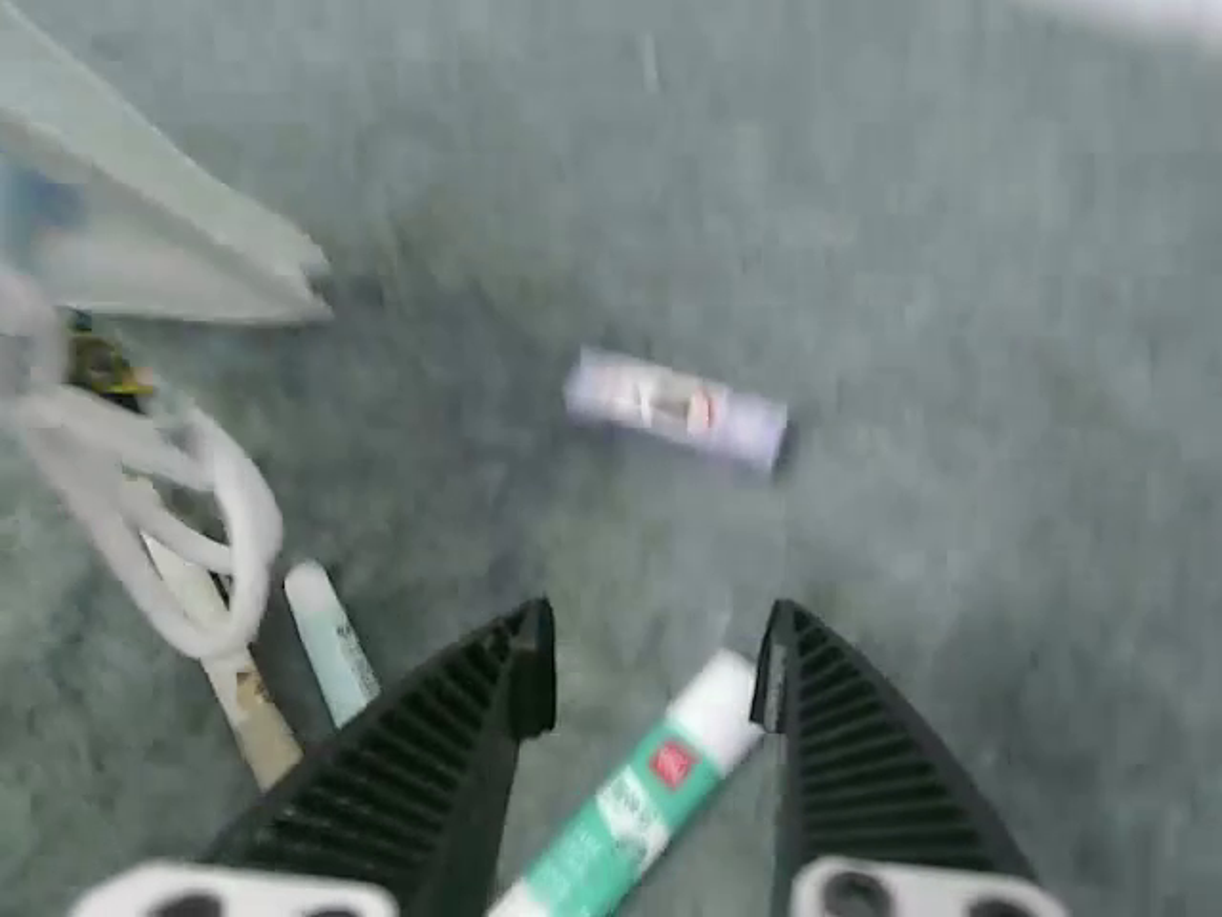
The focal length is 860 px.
Based on the photo, the length of the small white eraser is estimated at 66 mm.
A gripper closing on the small white eraser needs an opening of about 21 mm.
The depth of the green-and-white tube is 205 mm.
The distance from the camera to the small white eraser is 246 mm.
